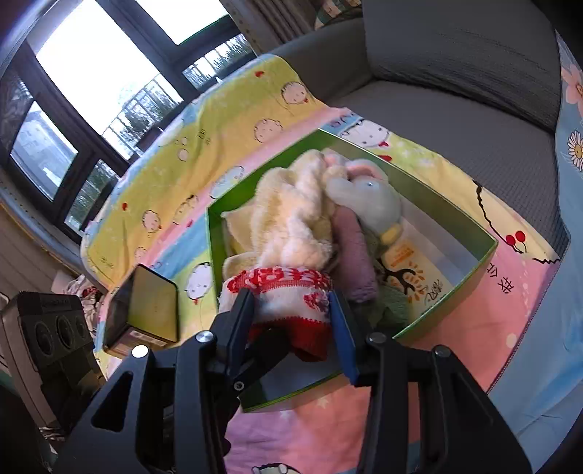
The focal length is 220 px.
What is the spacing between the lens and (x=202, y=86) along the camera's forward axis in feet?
3.17

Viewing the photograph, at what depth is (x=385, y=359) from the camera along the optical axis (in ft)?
0.21

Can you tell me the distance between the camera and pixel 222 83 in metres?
0.51

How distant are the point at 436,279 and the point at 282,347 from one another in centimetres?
13.0

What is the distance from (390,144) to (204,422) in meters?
0.38

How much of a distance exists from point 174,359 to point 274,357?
5.3 cm

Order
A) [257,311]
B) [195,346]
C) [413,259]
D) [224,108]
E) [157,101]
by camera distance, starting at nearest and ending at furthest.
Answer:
1. [195,346]
2. [257,311]
3. [413,259]
4. [224,108]
5. [157,101]

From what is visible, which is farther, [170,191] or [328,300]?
[170,191]

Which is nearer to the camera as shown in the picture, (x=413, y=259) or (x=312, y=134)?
(x=413, y=259)

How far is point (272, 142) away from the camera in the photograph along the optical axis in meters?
0.51

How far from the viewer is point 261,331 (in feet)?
0.36

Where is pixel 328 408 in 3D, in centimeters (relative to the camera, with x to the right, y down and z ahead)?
(3.0, 14.4, 15.0)

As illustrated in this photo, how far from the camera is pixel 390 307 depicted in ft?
0.47

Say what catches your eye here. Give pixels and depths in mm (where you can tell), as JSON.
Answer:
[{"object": "pale grey plush", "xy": [368, 197], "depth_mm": 182}, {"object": "green box", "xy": [456, 288], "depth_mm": 101}, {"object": "grey sofa", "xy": [474, 109]}, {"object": "yellow printed packet", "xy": [415, 266], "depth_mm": 166}, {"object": "mauve cloth", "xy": [353, 255], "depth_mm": 150}, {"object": "colourful cartoon blanket", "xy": [219, 146], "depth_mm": 537}]

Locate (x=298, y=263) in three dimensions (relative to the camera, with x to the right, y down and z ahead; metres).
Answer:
(0.004, 0.015, 0.140)

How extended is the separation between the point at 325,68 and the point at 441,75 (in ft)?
1.08

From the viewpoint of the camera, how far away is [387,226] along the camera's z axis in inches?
7.53

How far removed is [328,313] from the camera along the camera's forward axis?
0.371ft
